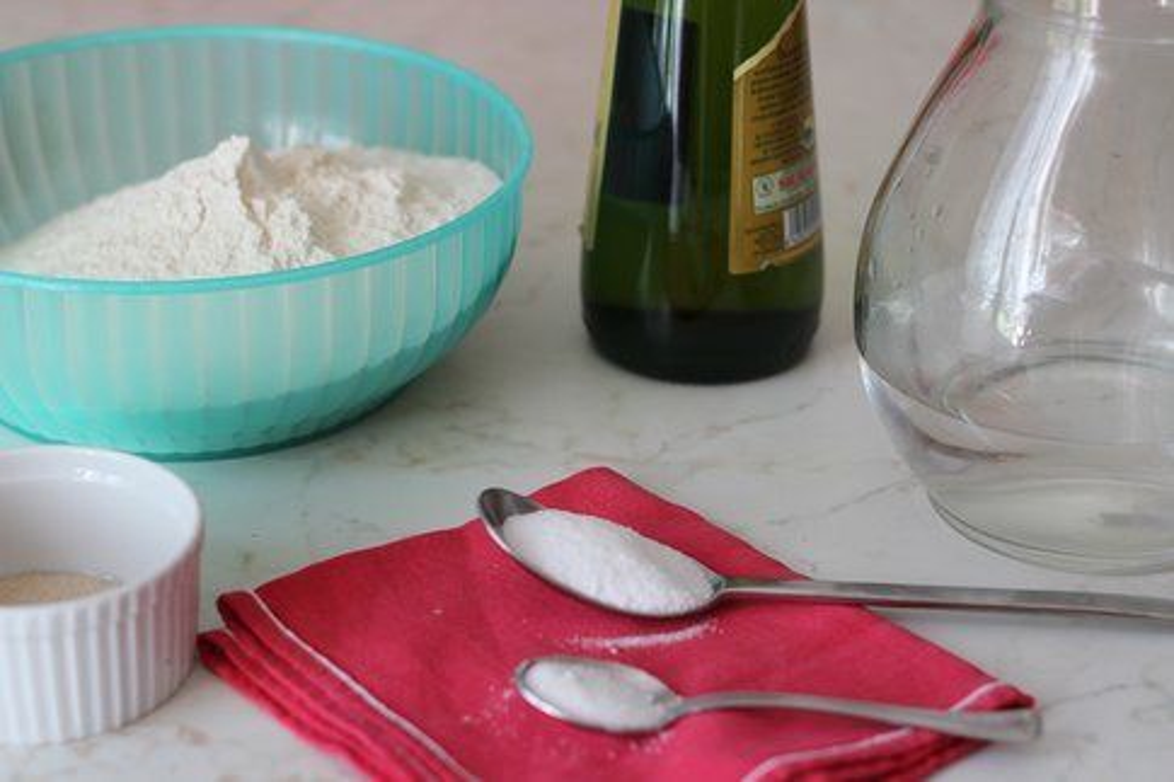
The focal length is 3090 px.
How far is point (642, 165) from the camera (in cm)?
91.8
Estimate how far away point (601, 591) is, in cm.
80.6
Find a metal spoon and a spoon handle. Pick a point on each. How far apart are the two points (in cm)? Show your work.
Metal spoon: pixel (664, 705), depth ≈ 76.4 cm
Spoon handle: pixel (879, 713), depth ≈ 75.4 cm
Difference in the image plane ≈ 5.2 cm
Depth difference = 76.4 - 75.4 = 1.0 cm
Straight-line distance = √(difference in the image plane² + depth difference²) = √(5.2² + 1.0²) = 5.3 cm
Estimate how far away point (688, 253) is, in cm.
92.1
